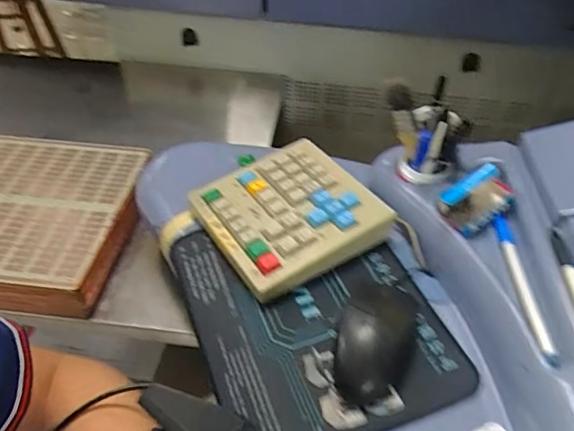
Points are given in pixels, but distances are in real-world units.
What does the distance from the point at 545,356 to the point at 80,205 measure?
532mm

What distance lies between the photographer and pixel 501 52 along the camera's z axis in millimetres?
859

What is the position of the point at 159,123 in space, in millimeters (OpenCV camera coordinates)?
(-232, -167, 883)

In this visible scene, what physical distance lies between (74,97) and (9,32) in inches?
72.12

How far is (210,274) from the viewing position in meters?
0.468

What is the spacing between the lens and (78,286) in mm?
538

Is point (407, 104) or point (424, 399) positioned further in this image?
point (407, 104)

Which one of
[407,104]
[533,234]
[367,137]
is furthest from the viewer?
[367,137]

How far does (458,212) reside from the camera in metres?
0.466

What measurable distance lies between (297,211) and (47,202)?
34.4 cm

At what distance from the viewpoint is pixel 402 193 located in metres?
0.512

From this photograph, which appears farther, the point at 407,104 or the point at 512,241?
the point at 407,104

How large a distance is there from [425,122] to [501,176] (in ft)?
0.313

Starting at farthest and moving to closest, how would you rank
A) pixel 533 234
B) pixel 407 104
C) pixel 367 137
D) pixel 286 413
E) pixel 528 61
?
pixel 367 137 > pixel 528 61 > pixel 407 104 > pixel 533 234 > pixel 286 413

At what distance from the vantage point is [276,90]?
3.035ft

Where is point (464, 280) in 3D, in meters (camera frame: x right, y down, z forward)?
(0.160, 0.059, 0.437)

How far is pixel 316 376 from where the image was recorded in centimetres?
38.9

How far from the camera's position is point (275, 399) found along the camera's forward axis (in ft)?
1.240

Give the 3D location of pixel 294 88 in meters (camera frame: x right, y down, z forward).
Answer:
(0.016, -0.256, 0.977)

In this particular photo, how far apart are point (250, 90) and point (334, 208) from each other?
517 mm

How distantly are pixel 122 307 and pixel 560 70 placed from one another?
2.664ft

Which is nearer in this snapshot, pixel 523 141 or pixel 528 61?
pixel 523 141

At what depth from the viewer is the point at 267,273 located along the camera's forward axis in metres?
0.438
